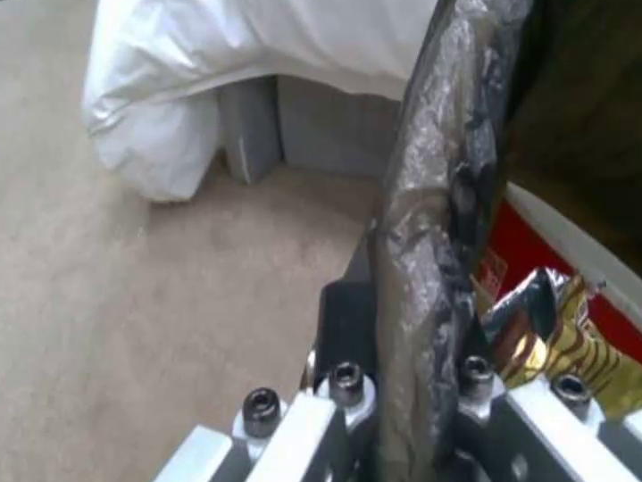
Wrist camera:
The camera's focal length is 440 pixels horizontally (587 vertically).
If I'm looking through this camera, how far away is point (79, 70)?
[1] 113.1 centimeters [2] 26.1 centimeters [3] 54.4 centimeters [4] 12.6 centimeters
1
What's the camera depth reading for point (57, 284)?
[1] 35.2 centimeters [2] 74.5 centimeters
2
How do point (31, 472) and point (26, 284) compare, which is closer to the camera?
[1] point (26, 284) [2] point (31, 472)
2
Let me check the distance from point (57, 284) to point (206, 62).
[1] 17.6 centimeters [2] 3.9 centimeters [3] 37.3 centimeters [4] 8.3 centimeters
3
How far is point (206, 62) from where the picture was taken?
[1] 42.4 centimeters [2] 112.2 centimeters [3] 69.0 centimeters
3
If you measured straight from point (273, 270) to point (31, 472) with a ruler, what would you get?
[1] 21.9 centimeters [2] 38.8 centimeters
2
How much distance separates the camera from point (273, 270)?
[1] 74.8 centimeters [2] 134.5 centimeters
1
